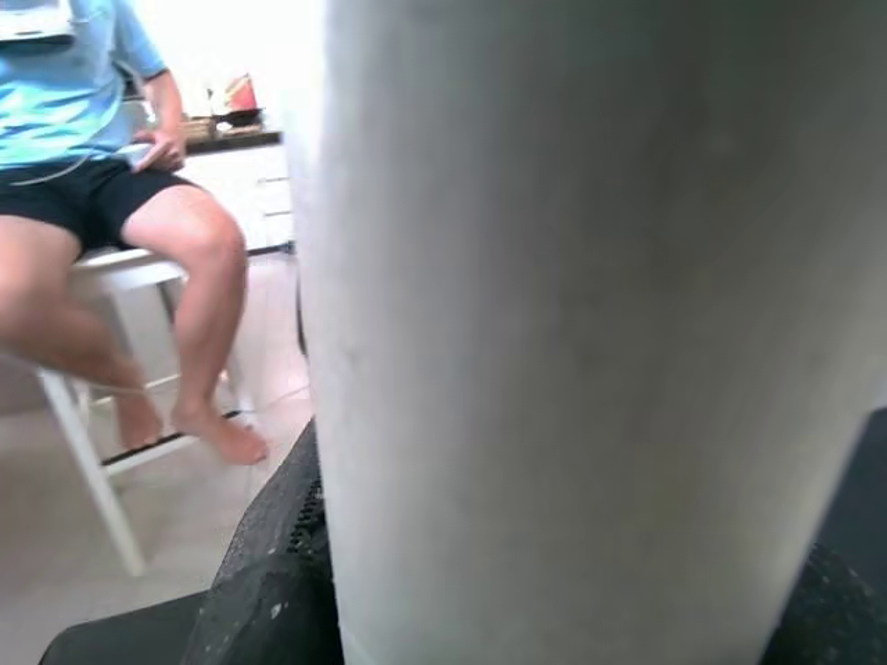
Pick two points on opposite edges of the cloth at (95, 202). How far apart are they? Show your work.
True size ≈ 14.5 cm
Endpoints: (93, 161), (98, 246)
Size in the image = √((98 - 93)² + (246 - 161)²) = 85 px
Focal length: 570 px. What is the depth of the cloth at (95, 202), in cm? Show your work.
Distance = focal length × true size / size in the image = 570 × 14.5 / 85 = 97.2 cm
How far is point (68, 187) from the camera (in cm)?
94.8
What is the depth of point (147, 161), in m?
1.006
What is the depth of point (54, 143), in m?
0.955
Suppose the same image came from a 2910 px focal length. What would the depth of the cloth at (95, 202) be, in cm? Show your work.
Distance = focal length × true size / size in the image = 2910 × 14.5 / 85 = 496.4 cm
